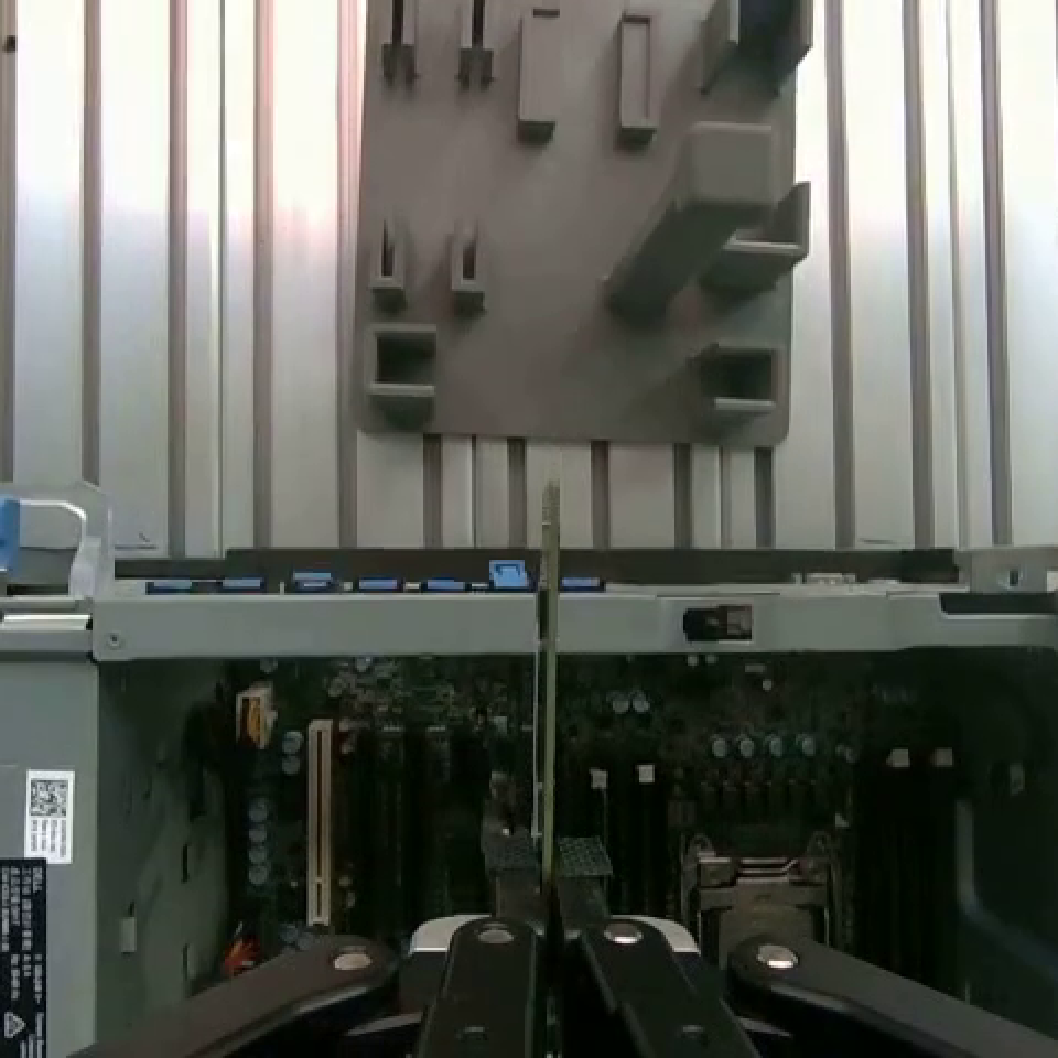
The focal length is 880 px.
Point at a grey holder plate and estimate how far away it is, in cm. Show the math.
Location: (560, 287)
Edge pixels: (360, 209), (807, 224)
Size in the image = √((807 - 360)² + (224 - 209)²) = 447 px
Actual size ≈ 20.2 cm
Depth = focal length × actual size / size in the image = 880 × 20.2 / 447 = 39.8 cm
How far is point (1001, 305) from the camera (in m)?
0.427
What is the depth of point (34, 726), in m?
0.239
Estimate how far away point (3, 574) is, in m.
0.241
